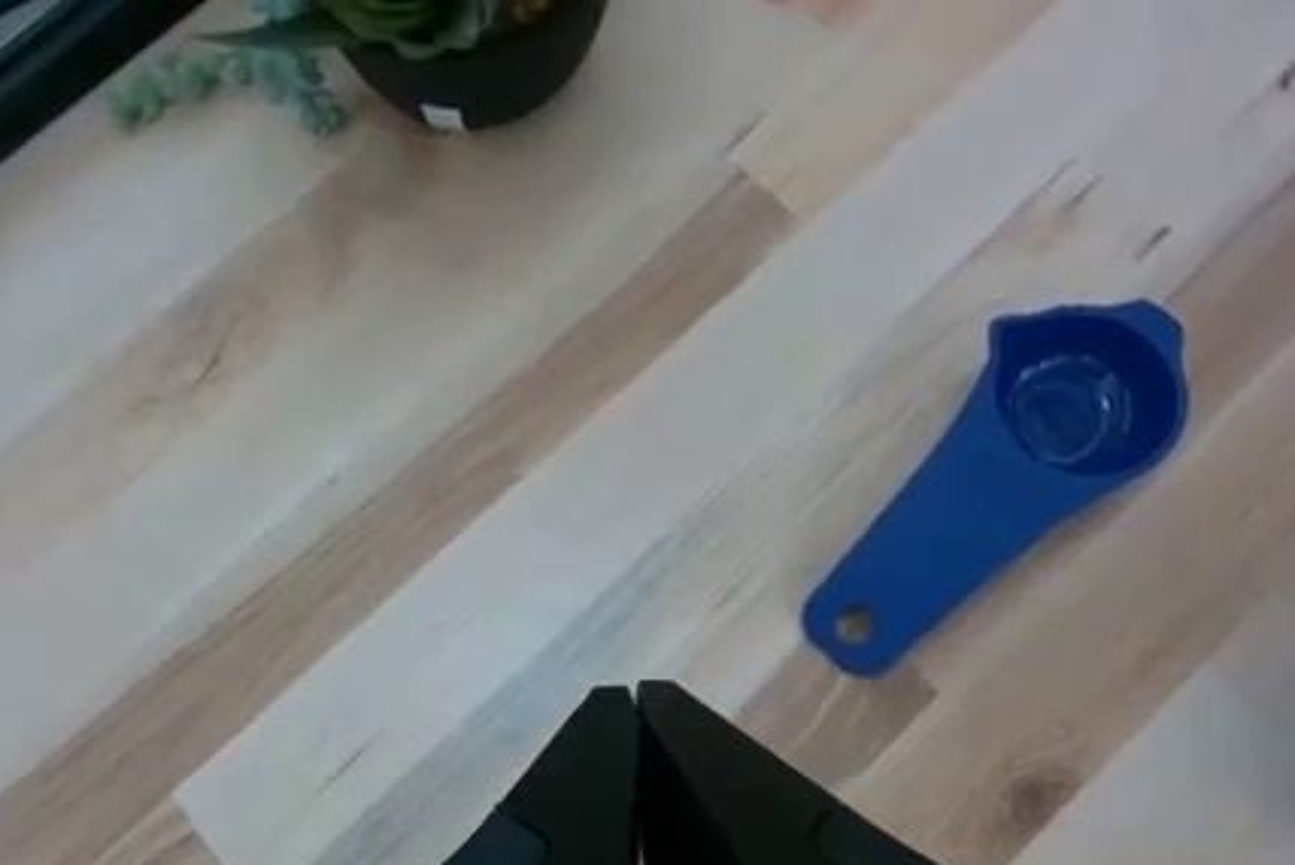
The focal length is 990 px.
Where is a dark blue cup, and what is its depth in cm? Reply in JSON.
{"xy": [1011, 484], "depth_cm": 27.3}
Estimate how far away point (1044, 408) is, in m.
0.29
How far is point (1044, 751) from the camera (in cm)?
27.5
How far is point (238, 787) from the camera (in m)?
0.29
